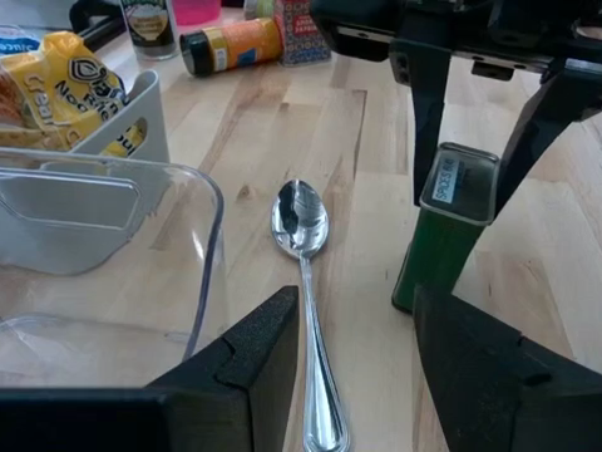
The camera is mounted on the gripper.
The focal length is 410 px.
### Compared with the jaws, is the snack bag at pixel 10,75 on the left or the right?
Left.

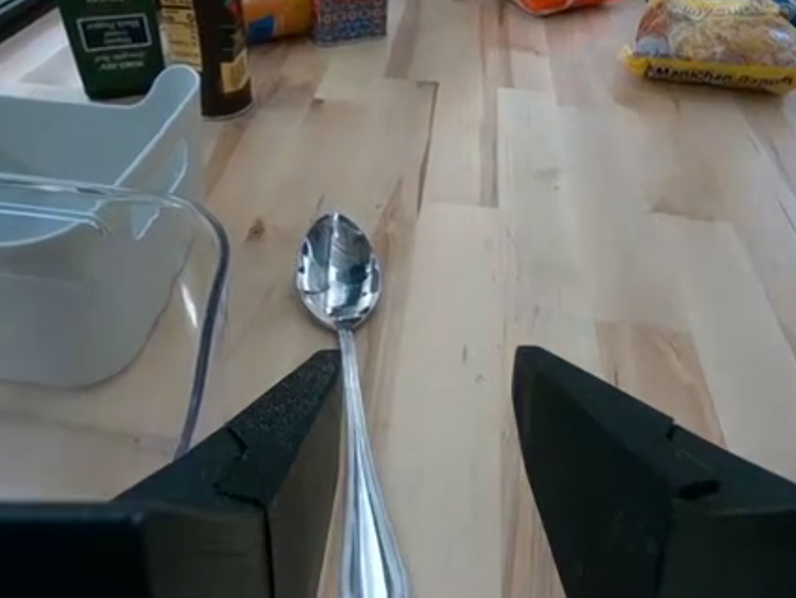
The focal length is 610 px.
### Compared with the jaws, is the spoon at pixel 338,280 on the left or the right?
Left.

